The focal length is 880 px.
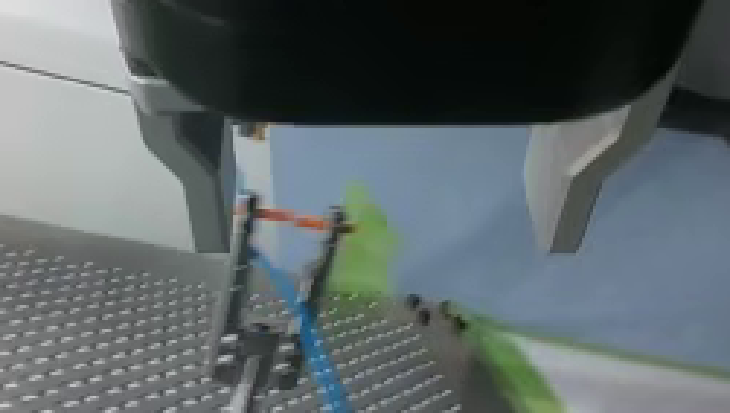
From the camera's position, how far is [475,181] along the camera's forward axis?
1.06m

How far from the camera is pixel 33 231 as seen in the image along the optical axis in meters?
0.64

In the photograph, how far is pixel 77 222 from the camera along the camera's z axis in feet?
3.74

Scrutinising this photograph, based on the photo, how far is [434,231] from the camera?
3.143 ft

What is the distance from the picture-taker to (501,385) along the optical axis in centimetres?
62.7

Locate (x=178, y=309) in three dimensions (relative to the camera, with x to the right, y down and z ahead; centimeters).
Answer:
(-12.4, 6.9, 58.4)

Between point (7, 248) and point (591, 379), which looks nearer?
point (7, 248)

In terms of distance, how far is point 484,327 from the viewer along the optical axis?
2.408ft

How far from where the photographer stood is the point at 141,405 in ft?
1.50

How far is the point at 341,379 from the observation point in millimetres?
560

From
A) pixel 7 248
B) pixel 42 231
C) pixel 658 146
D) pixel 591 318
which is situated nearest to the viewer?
pixel 7 248

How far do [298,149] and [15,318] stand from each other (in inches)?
21.40

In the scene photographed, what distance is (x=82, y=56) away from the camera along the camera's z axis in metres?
1.13

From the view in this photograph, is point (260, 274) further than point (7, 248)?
Yes

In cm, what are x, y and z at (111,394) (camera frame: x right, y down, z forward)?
(-13.3, 9.9, 46.0)

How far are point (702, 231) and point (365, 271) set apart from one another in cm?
51.6

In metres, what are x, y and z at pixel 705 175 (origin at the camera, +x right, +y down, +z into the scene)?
(0.437, -0.039, 1.169)

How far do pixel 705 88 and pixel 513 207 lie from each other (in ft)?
1.40

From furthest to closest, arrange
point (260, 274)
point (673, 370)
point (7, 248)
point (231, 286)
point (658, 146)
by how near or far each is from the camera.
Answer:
point (658, 146) > point (673, 370) > point (260, 274) > point (7, 248) > point (231, 286)

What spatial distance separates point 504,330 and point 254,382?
19.52 inches

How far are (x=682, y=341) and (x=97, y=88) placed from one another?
0.73 meters

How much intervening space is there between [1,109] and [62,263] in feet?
1.83

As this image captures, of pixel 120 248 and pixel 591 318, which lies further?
pixel 591 318
